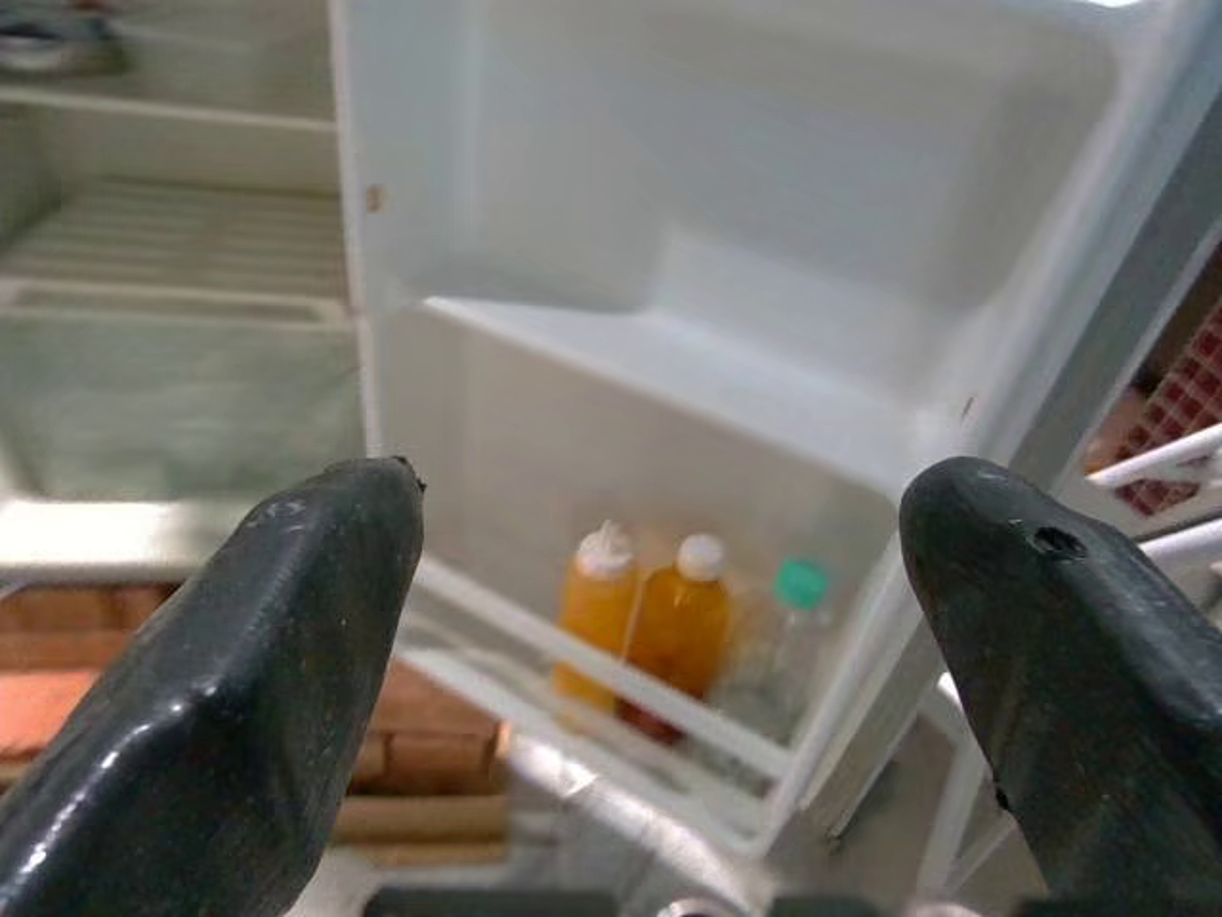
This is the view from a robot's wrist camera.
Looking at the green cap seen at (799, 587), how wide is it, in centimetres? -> 3.0 cm
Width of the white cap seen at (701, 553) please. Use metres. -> 0.031 m
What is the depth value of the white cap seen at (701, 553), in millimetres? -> 498 mm
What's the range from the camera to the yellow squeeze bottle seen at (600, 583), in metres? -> 0.528 m
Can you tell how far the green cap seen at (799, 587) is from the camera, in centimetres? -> 47.7 cm
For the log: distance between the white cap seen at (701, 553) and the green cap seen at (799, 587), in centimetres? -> 6.4 cm
